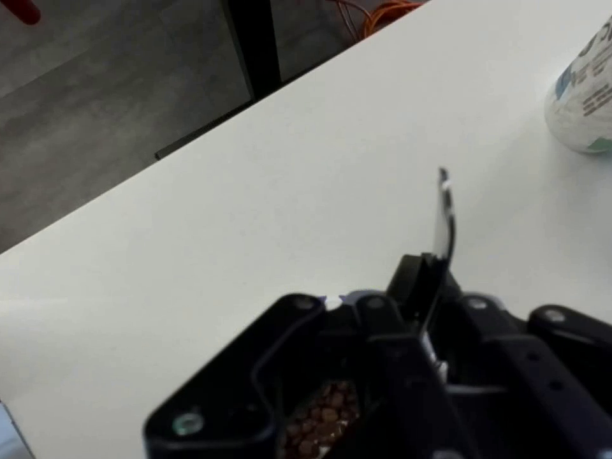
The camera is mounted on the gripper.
Input: Range to point (460, 88)?
Output: 31.6 cm
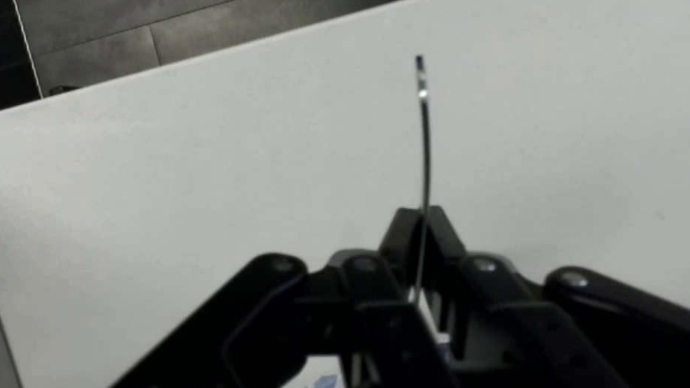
Input: Range to the metal utensil at (427, 148)?
Output: 22.7 cm
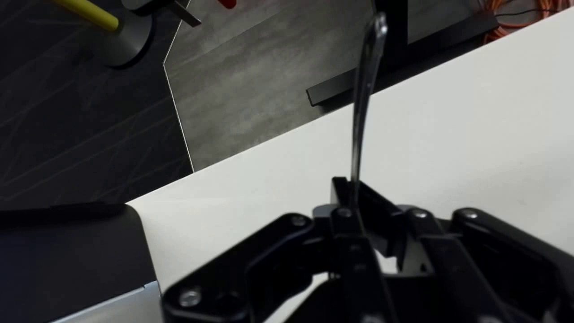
Input: Range to point (367, 169)?
Output: 24.9 cm
